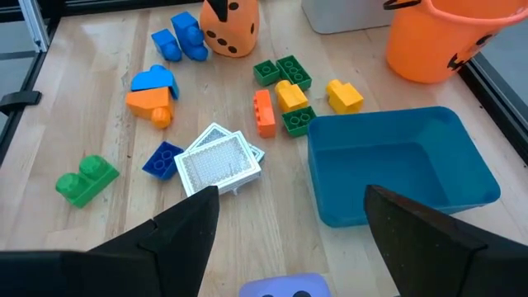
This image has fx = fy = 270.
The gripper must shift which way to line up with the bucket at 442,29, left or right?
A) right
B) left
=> A
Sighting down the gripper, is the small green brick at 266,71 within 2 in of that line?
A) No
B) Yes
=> B
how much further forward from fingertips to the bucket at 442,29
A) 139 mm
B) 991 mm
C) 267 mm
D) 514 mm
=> C
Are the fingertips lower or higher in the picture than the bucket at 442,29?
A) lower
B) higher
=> A
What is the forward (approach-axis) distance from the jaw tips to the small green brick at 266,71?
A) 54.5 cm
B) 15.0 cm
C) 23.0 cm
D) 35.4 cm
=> D
